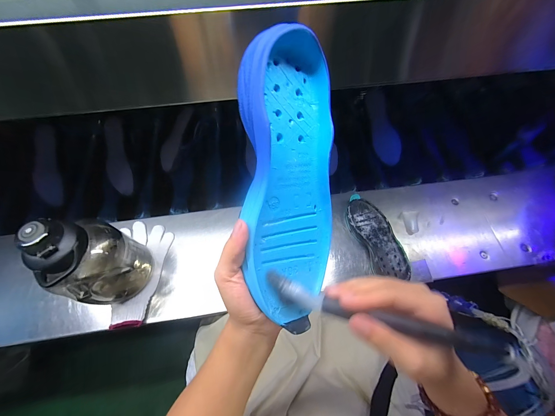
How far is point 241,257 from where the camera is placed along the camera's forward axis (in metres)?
0.201

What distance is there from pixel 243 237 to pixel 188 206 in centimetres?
49.1

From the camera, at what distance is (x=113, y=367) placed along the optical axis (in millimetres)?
974

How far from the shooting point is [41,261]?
0.325m

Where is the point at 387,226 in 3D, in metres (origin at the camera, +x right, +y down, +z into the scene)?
(0.251, 0.041, 0.534)

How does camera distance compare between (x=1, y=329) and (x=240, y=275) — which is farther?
(x=1, y=329)

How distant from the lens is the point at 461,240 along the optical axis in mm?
556

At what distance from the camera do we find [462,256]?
53.3 cm

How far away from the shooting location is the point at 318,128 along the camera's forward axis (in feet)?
0.732

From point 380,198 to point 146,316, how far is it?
1.908 ft

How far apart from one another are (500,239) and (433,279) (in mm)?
222

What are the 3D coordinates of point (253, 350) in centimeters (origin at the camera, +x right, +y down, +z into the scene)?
(-2.2, 13.0, 21.5)

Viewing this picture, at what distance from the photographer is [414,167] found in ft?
2.205

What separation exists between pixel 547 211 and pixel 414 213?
1.100 feet

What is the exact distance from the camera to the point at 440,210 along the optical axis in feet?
1.918

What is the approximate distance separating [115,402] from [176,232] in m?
0.911

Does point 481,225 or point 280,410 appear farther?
point 481,225

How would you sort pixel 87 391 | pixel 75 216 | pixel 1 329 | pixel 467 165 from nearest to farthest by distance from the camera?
1. pixel 1 329
2. pixel 75 216
3. pixel 467 165
4. pixel 87 391

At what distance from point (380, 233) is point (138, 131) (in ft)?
2.408

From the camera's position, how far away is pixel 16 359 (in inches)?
30.58

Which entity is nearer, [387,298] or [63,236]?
[387,298]

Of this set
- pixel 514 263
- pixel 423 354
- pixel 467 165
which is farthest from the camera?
pixel 467 165

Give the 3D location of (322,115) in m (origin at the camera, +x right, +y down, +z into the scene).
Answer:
(0.042, -0.087, 0.219)
